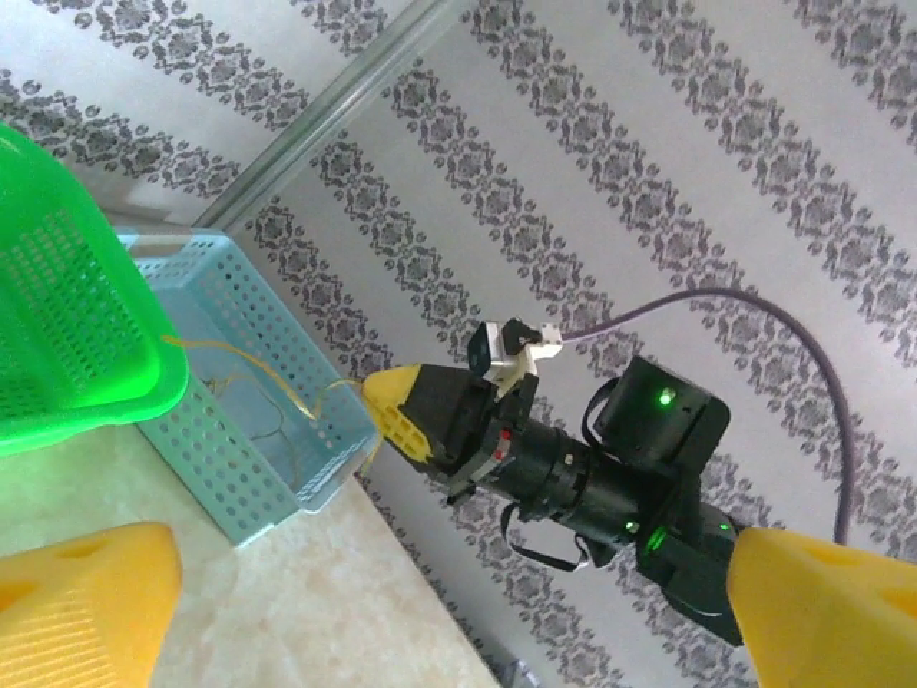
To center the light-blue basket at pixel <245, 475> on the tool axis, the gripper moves 16.8cm left and 22.0cm down.
